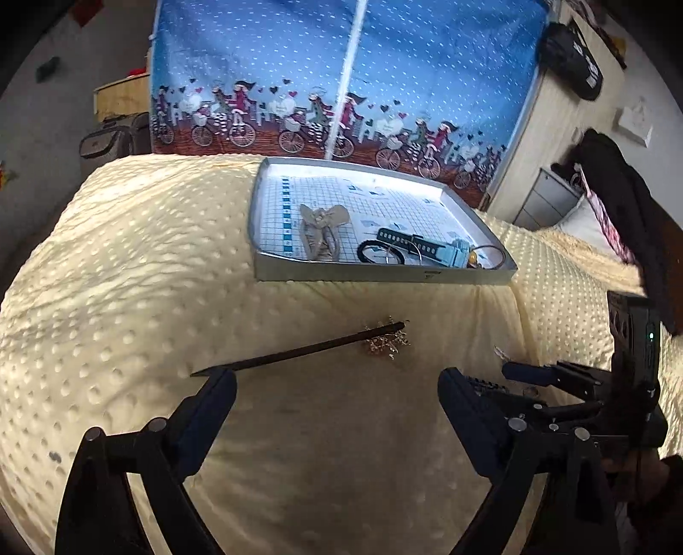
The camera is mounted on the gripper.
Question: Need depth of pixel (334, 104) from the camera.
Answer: 28.0 inches

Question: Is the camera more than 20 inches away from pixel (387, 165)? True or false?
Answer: true

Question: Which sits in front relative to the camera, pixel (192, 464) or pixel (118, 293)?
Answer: pixel (192, 464)

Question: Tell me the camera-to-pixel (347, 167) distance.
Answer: 15.9 inches

